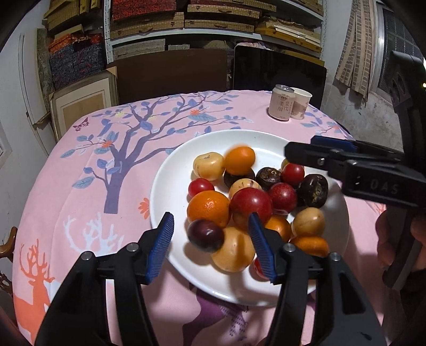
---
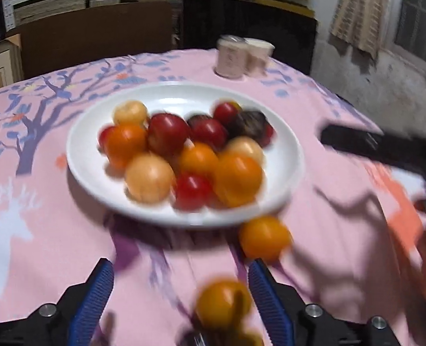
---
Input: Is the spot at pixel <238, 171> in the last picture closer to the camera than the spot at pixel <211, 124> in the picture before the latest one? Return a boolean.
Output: True
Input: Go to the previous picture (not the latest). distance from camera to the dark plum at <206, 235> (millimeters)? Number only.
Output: 118
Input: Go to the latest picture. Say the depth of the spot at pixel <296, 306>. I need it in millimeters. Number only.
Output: 77
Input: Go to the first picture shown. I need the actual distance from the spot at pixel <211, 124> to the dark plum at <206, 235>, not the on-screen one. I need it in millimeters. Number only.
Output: 285
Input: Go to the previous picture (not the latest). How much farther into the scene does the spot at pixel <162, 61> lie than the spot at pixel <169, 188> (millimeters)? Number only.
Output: 727
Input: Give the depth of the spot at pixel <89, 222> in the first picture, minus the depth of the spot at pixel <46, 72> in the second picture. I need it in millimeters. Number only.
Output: -798
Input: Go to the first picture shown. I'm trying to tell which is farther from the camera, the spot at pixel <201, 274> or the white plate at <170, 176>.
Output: white plate at <170, 176>
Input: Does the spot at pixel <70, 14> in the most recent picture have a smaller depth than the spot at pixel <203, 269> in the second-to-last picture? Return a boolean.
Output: False
